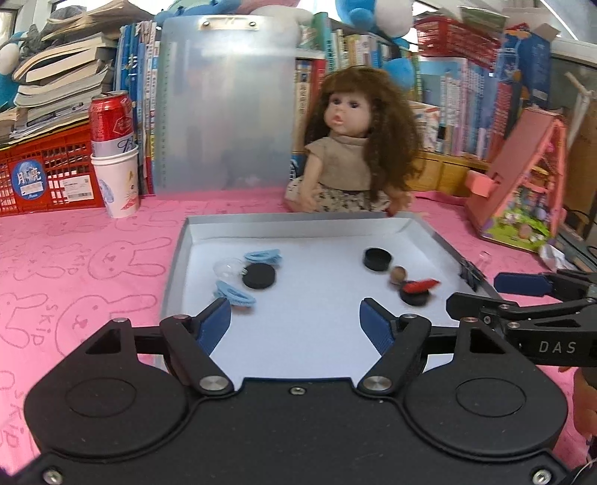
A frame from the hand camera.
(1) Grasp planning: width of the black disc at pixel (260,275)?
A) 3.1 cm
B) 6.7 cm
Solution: A) 3.1 cm
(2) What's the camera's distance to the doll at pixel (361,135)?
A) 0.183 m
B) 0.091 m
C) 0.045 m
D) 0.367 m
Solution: D) 0.367 m
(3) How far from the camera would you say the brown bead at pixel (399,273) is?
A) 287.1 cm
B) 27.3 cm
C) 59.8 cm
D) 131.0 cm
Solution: B) 27.3 cm
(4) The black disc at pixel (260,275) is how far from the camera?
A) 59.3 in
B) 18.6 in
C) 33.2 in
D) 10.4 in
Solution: D) 10.4 in
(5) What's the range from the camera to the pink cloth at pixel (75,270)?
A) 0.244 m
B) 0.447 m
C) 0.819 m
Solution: A) 0.244 m
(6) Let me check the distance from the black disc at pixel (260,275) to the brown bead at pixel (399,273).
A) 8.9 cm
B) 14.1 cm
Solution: B) 14.1 cm
